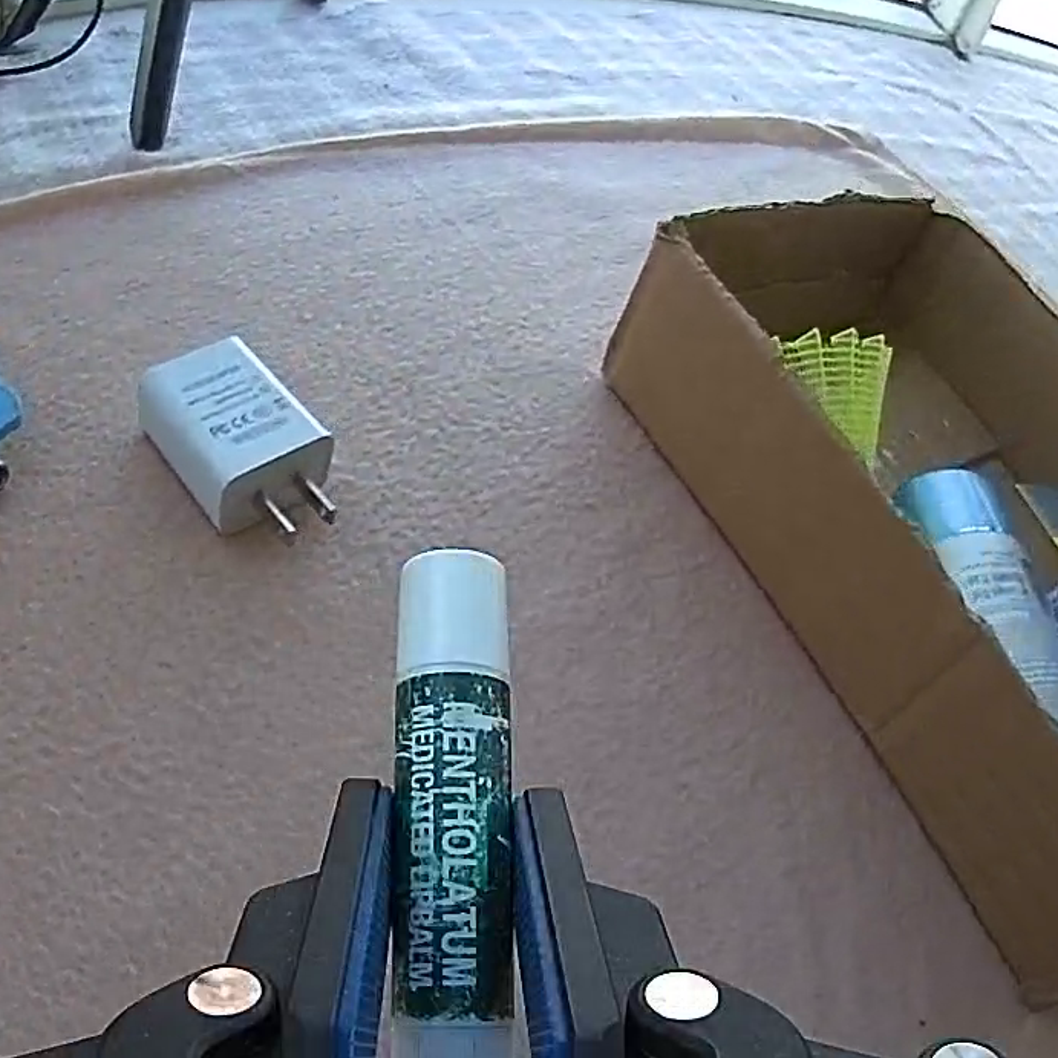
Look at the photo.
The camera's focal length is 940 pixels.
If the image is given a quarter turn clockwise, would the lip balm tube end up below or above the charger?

below

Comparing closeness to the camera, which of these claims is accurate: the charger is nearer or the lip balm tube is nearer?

the lip balm tube is nearer

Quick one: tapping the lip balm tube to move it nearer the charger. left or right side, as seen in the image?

right

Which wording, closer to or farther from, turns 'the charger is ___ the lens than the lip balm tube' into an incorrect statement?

closer to

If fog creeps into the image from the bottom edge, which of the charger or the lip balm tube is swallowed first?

the lip balm tube

